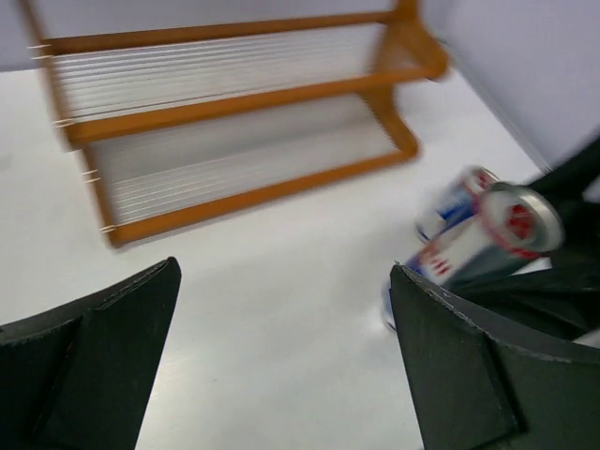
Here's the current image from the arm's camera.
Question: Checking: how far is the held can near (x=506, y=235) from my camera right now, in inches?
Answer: 8.1

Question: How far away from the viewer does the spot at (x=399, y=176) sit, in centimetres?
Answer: 61.1

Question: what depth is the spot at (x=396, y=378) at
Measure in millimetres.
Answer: 452

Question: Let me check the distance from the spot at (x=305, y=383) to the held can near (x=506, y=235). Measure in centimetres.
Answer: 30.4

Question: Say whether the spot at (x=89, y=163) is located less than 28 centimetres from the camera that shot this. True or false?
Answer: False

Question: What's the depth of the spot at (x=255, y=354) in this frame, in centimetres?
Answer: 43.1

